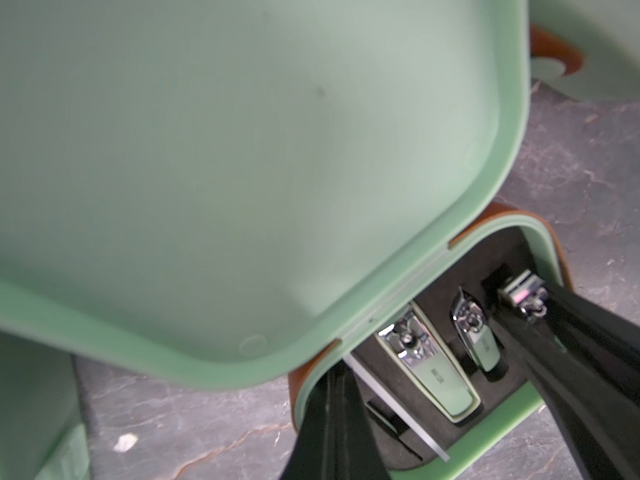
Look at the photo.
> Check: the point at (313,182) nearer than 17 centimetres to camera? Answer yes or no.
yes
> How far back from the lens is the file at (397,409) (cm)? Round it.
about 11 centimetres
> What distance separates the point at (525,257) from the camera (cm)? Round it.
about 10 centimetres
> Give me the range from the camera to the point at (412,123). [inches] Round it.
about 3 inches
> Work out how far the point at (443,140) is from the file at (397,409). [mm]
about 100 millimetres
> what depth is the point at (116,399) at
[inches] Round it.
about 4 inches
